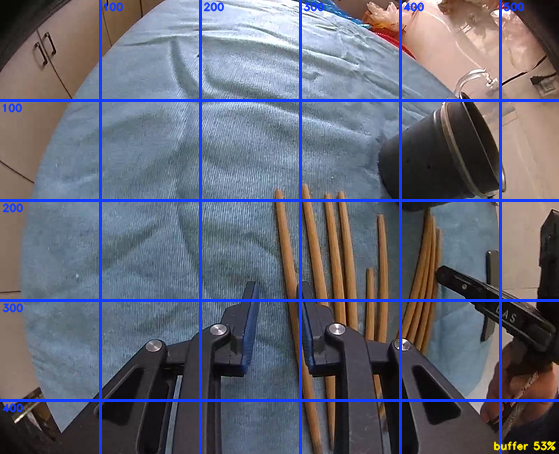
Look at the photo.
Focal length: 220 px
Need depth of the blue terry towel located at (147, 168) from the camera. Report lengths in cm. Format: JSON {"value_cm": 11.7}
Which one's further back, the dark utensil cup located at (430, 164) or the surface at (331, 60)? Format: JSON {"value": "surface at (331, 60)"}
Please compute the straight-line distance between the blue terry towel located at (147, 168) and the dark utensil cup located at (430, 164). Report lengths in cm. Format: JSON {"value_cm": 19.6}
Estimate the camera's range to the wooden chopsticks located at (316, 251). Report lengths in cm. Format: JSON {"value_cm": 13.8}
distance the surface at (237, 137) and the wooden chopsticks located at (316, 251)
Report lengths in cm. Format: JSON {"value_cm": 9.6}
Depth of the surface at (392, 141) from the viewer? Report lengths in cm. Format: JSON {"value_cm": 15.8}
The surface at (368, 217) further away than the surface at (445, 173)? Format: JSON {"value": true}
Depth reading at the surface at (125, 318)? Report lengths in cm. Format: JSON {"value_cm": 10.0}
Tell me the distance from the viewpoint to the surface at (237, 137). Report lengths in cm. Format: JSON {"value_cm": 13.9}
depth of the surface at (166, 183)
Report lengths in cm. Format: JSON {"value_cm": 12.1}
